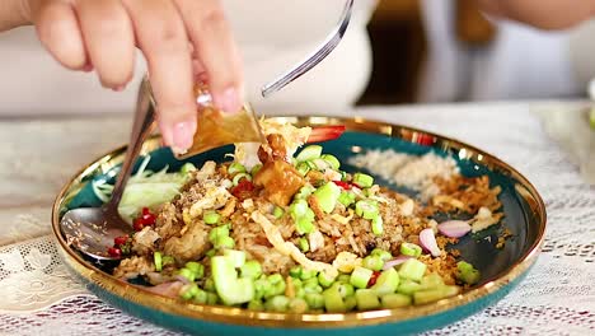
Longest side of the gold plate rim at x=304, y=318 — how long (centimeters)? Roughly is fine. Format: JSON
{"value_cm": 22}

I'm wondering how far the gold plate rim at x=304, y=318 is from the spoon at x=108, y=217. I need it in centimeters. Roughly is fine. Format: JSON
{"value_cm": 18}

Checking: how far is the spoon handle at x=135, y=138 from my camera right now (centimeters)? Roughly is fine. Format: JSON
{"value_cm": 70}

